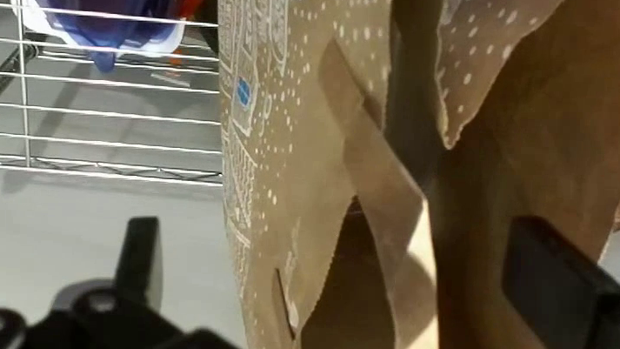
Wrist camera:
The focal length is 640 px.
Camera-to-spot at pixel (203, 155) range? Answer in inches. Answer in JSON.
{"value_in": 39}
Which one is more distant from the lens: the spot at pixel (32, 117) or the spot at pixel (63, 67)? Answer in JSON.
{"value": "spot at pixel (63, 67)"}
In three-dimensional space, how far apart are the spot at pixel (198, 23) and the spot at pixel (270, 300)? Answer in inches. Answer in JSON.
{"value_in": 18}
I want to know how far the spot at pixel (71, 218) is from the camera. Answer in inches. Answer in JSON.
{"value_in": 29}
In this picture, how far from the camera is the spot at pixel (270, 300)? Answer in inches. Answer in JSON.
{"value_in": 13}
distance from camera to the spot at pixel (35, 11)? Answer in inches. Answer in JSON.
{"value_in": 27}
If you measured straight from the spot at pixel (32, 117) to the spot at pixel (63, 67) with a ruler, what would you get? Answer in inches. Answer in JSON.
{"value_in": 9}
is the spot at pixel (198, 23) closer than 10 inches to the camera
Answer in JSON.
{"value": false}
